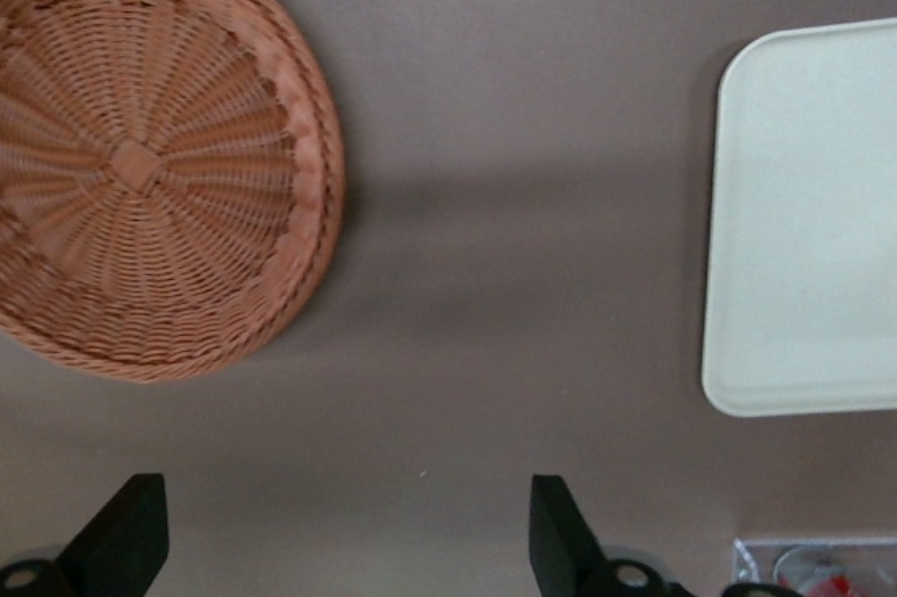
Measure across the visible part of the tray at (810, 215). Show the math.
Real size: about 27.0 cm
Opposite edges: (802, 29), (802, 414)
Apparent size = 414 - 29 = 385 px
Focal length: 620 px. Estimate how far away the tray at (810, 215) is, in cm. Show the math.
Distance = focal length * real size / apparent size = 620 * 27.0 / 385 = 43.5 cm
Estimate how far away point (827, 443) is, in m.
0.471
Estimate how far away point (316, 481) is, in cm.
52.0
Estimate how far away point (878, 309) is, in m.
0.430
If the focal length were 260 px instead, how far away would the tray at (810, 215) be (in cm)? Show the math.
Distance = focal length * real size / apparent size = 260 * 27.0 / 385 = 18.2 cm
